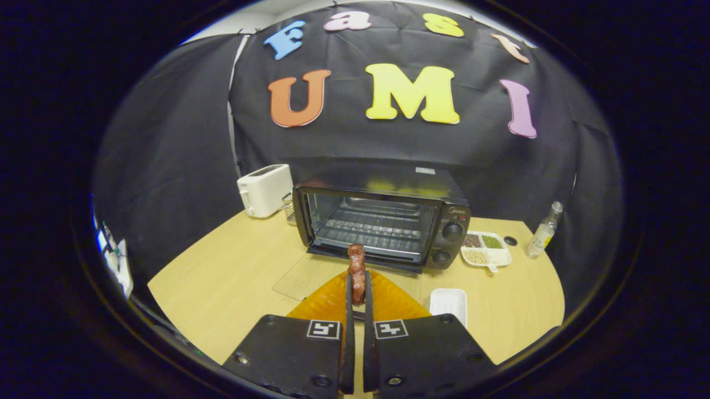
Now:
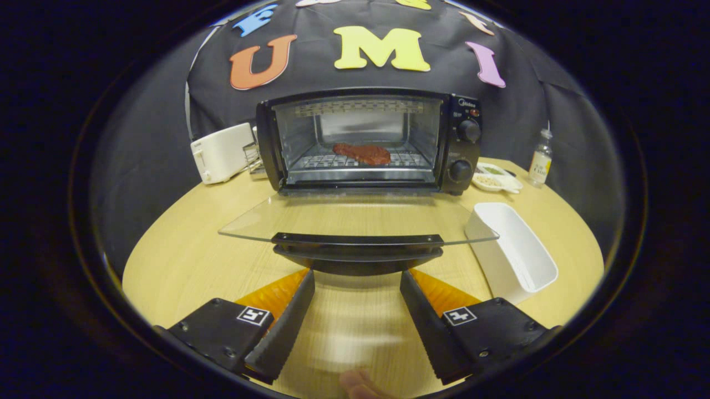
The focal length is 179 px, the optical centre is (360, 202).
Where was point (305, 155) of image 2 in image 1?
[331, 218]
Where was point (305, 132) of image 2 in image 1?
[333, 202]
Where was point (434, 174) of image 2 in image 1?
[420, 257]
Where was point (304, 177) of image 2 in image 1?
[327, 242]
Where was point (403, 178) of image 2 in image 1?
[398, 256]
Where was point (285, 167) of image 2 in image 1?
[314, 233]
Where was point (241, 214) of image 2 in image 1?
[278, 257]
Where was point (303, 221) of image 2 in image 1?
[321, 275]
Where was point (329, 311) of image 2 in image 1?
hidden
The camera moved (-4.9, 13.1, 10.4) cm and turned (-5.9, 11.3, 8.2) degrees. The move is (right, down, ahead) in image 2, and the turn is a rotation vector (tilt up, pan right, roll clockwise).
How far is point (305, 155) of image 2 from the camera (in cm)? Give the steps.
Match in image 1: (331, 218)
Lens distortion: too large to triangulate
Estimated depth: about 34.5 cm
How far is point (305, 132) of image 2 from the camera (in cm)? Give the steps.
Match in image 1: (333, 202)
Lens distortion: too large to triangulate
Estimated depth: about 35.4 cm
